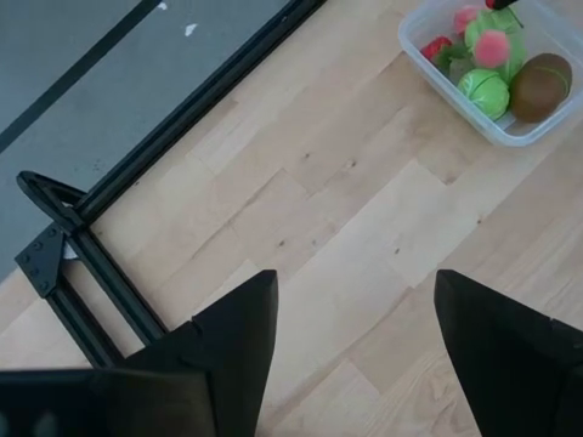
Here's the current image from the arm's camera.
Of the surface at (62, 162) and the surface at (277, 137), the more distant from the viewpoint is the surface at (62, 162).
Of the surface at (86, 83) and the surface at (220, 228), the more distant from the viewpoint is the surface at (86, 83).
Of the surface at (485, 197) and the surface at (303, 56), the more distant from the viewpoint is the surface at (303, 56).
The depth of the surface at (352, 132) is 41.8 cm.
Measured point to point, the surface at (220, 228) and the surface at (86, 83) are 147.1 cm apart.
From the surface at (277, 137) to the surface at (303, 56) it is 10.2 cm.
